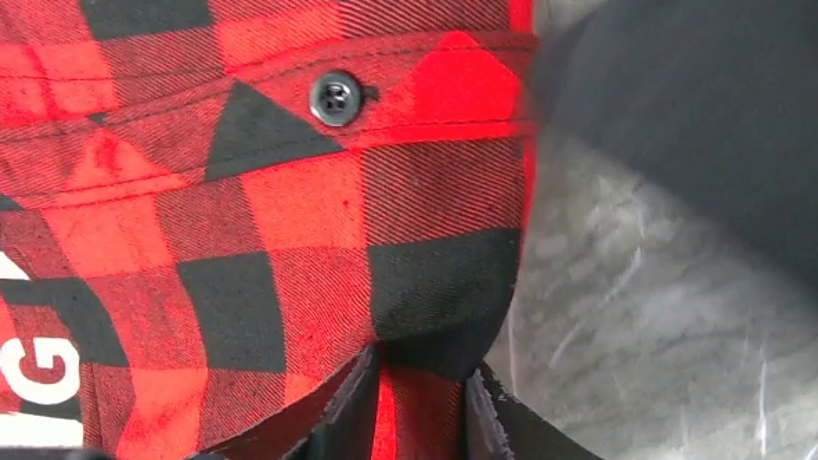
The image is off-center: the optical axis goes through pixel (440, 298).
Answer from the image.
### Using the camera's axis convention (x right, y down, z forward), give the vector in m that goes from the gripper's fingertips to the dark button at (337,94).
-0.021, -0.071, -0.009

